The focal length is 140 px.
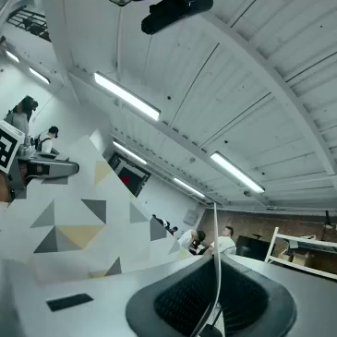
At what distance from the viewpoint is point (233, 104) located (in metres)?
1.498

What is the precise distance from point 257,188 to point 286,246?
4.470ft

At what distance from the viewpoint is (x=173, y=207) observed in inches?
222.93

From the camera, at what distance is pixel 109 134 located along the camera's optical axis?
4.601 m

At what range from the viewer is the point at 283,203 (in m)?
2.440

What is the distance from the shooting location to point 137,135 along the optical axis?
158.14 inches

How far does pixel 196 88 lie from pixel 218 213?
4.425 m

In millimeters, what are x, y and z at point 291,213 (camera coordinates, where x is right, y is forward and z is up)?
(2558, 2096, -962)

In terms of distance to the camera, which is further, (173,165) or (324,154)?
(173,165)

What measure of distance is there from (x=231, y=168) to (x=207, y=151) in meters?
0.821

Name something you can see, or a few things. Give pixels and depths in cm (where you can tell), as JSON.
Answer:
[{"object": "ceiling lights", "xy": [237, 172], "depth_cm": 201.4}, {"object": "shelving", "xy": [334, 260], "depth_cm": 82.6}, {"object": "tablecloth", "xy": [76, 199]}]

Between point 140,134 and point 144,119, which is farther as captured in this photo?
point 140,134

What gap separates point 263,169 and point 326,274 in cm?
195.9

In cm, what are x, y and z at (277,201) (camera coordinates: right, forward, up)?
(261.9, 264.2, -78.0)

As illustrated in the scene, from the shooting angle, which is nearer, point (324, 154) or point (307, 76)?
point (307, 76)

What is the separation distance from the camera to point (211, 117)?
1901mm

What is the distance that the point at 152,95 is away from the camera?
2.215 metres

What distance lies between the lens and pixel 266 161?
1.908 metres
